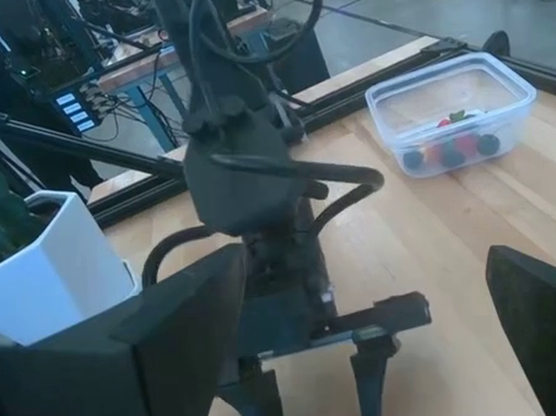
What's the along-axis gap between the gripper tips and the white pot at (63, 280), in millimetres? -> approximately 217 millimetres
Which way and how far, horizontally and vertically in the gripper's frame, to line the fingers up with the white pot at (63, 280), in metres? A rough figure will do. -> 0.26 metres to the left, 0.14 metres down
